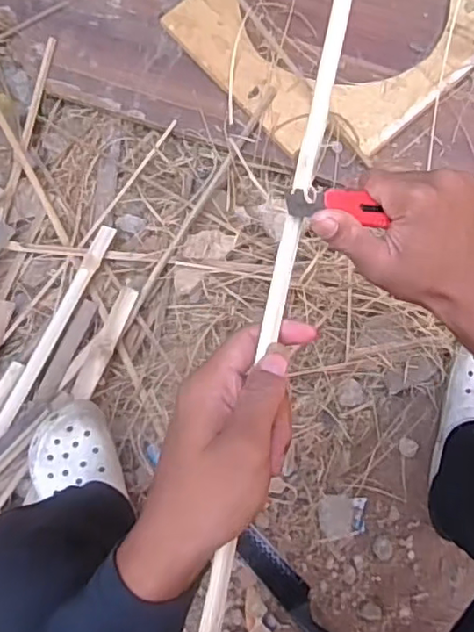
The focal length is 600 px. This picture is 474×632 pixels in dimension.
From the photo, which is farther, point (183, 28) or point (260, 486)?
point (183, 28)

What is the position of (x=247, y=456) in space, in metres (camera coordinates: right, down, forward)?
(0.007, 0.066, 0.290)

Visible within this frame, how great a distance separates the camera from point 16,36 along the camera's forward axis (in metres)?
0.934

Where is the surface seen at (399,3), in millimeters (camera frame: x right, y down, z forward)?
(258, -492, 892)

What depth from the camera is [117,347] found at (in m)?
0.855

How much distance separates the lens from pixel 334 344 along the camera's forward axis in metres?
0.859

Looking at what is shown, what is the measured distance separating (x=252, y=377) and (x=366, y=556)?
1.969 feet

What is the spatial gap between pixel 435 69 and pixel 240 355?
70.3 cm

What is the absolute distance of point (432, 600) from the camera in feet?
2.635

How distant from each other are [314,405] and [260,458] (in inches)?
22.11

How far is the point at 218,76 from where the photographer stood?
88.5cm

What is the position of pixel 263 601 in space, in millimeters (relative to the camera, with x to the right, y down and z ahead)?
(40, 373, 808)

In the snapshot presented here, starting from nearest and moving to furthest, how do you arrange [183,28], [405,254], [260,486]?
1. [260,486]
2. [405,254]
3. [183,28]

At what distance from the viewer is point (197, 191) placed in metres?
0.883

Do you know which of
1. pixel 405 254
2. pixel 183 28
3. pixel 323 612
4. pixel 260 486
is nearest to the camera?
pixel 260 486

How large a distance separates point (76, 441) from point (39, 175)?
1.323 feet

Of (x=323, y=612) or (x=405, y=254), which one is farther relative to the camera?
(x=323, y=612)

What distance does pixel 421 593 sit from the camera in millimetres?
807

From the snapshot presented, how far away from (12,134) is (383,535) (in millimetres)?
787

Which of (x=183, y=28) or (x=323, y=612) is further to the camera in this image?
(x=183, y=28)

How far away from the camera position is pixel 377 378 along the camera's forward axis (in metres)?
0.846

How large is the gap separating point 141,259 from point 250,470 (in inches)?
23.89

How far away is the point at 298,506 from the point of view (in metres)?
0.823
